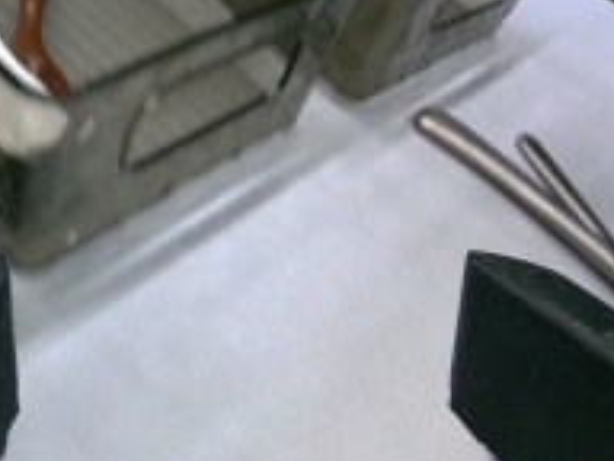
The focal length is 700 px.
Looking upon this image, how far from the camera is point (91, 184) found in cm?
20.1

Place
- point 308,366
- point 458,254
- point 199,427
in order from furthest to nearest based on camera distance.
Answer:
point 458,254
point 308,366
point 199,427

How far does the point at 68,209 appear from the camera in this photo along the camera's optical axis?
201 millimetres

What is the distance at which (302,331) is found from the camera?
240mm

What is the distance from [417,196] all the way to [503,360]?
8.52 inches

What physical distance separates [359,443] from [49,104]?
0.454 ft

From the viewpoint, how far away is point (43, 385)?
191 millimetres

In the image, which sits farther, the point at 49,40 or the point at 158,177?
the point at 49,40

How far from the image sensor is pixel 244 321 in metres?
0.233

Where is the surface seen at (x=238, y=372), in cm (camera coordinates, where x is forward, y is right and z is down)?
(22.0, -2.2, 4.5)

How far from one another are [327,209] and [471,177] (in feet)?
0.272

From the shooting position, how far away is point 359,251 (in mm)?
275

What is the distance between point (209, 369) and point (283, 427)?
29 millimetres

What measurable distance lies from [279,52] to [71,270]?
0.104 meters

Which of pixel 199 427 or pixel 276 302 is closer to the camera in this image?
pixel 199 427

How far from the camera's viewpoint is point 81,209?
0.682 feet

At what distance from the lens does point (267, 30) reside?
22.3cm

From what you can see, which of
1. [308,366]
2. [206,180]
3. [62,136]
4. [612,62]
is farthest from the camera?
[612,62]

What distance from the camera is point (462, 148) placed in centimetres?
33.7

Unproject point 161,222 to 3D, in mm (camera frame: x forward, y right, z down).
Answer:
(247, -53, -3)

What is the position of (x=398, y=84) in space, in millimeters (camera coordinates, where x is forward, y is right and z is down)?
(360, 43, -72)

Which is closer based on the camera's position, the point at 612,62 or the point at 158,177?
the point at 158,177

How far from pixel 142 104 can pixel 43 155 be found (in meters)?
0.033
